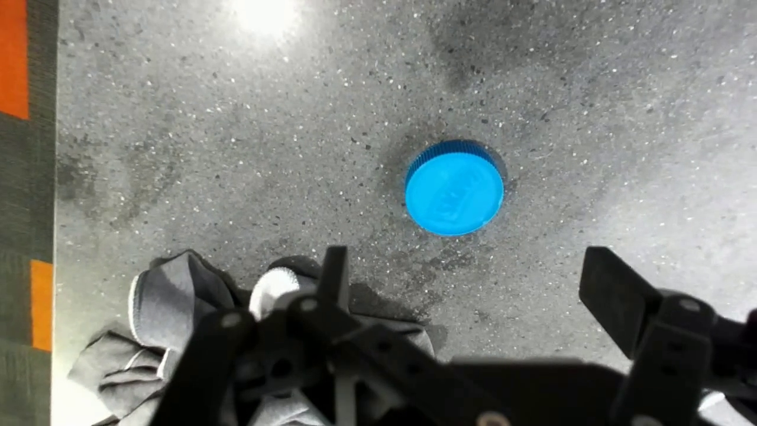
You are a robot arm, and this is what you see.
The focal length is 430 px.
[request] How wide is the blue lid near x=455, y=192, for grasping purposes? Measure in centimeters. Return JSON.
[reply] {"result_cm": 7.2}
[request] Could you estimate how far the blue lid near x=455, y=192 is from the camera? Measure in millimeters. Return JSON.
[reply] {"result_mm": 315}
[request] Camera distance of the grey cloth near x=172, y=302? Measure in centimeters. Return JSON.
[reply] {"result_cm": 34.8}
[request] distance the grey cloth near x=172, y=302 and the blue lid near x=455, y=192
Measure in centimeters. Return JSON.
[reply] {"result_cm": 24.0}
